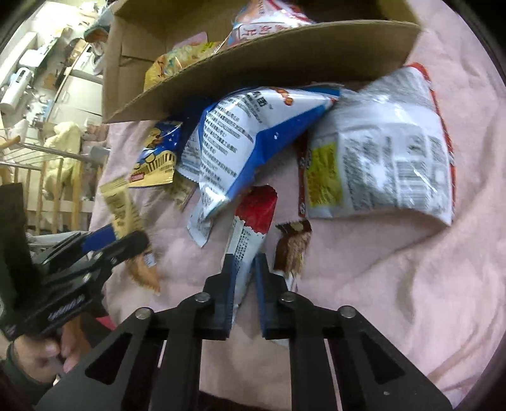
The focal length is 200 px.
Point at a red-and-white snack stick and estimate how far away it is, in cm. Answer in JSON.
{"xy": [253, 221], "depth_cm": 12.2}
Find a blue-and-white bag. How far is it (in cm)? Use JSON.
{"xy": [240, 135], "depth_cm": 9.3}
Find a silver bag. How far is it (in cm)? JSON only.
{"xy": [385, 151], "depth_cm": 7.1}
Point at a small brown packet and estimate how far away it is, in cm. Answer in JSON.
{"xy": [292, 247], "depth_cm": 12.2}
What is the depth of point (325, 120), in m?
0.090
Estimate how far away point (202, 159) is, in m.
0.104
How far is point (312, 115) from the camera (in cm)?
8.7
